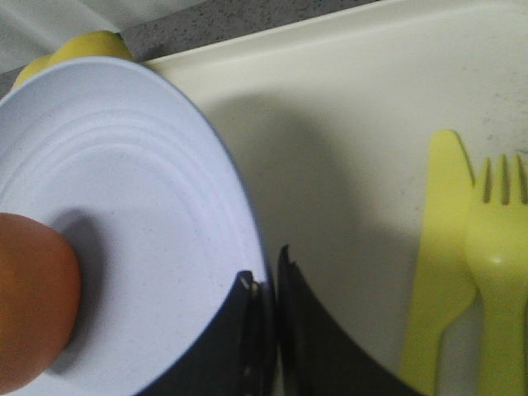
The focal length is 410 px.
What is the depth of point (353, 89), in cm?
21.0
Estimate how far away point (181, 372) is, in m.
0.07
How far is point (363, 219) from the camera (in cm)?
18.3
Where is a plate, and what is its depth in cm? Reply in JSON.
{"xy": [132, 215], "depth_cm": 17.5}
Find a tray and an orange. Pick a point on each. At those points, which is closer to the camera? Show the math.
Tray: at (346, 148), depth ≈ 20.0 cm
Orange: at (34, 305), depth ≈ 15.7 cm
Comparison: 15.7 < 20.0
Answer: orange
